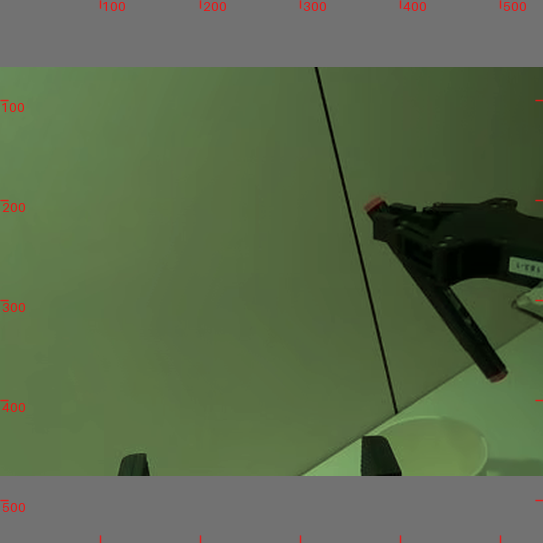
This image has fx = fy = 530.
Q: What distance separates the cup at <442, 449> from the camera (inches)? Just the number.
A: 16.4
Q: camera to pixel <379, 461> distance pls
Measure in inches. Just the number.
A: 6.6
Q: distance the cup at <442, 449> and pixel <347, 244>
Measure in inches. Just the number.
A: 9.0
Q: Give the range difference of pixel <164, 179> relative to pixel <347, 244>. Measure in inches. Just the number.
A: -4.4
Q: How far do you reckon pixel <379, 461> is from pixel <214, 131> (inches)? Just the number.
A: 14.3
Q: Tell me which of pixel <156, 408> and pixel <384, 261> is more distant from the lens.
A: pixel <384, 261>
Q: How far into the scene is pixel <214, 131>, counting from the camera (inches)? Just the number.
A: 18.4
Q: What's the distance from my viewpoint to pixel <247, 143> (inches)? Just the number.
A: 19.2
